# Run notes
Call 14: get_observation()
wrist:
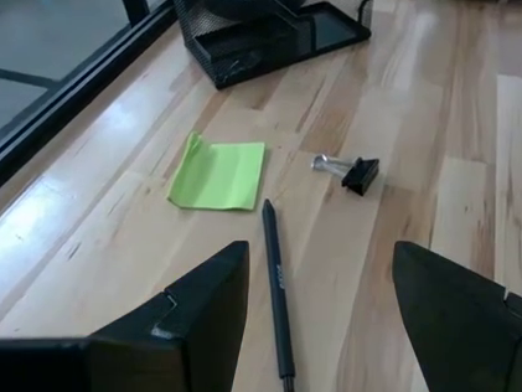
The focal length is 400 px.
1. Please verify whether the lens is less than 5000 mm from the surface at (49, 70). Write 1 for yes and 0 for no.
1
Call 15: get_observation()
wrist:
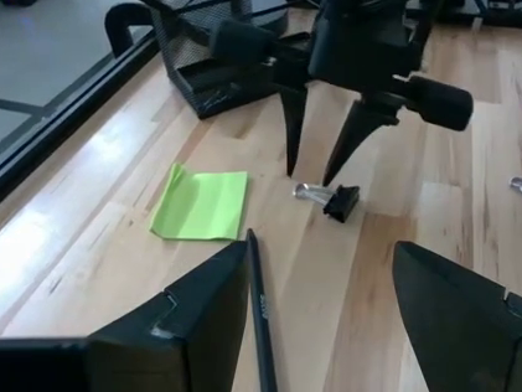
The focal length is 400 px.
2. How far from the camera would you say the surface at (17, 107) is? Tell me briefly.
2198 mm.
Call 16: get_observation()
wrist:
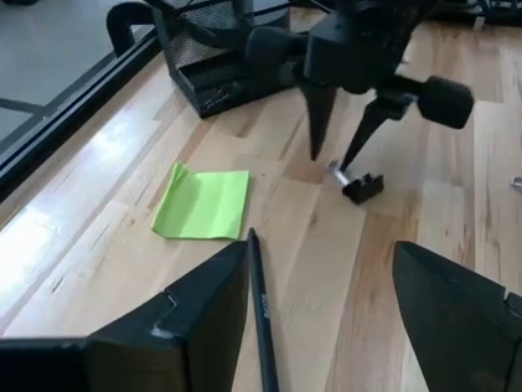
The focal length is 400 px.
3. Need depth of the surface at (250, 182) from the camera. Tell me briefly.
About 376 mm from the camera.
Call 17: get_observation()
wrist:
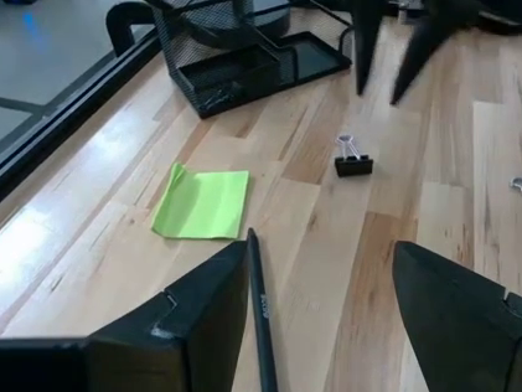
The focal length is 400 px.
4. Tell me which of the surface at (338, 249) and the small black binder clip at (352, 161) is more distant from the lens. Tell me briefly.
That would be the small black binder clip at (352, 161).
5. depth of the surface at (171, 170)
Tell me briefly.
Its depth is about 396 mm.
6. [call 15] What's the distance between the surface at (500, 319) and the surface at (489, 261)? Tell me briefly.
My estimate is 272 mm.
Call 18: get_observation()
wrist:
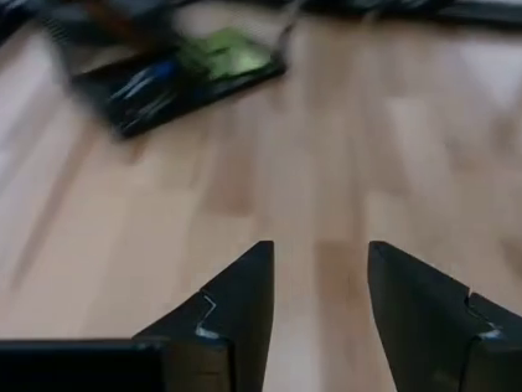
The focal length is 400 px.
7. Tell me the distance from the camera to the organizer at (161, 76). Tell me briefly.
About 370 mm from the camera.
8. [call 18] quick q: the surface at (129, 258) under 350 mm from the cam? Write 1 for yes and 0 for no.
1
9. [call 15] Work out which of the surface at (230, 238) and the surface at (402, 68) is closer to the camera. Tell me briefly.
I'd say the surface at (402, 68).
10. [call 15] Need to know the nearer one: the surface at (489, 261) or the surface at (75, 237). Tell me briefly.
That would be the surface at (489, 261).
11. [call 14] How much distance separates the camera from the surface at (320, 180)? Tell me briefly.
It's 342 mm away.
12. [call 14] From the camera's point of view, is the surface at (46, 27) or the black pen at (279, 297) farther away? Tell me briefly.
The surface at (46, 27) sits farther back.
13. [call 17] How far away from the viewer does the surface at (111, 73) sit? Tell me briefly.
Somewhere near 503 mm.
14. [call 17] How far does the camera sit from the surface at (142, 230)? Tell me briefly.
It's about 348 mm away.
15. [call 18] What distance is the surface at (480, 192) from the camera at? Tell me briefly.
334 mm or so.
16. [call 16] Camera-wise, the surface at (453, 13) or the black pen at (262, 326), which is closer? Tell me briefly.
It's the black pen at (262, 326).
